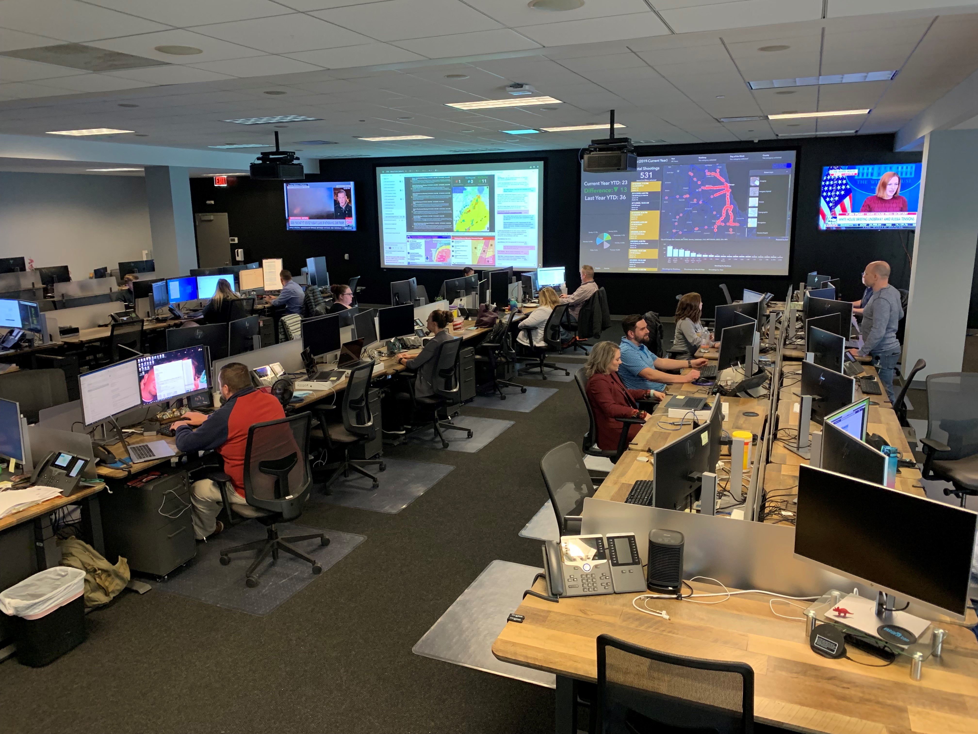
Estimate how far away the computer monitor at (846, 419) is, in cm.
337.7
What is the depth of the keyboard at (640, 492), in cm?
332.8
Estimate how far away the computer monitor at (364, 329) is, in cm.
688.3
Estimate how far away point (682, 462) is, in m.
2.932
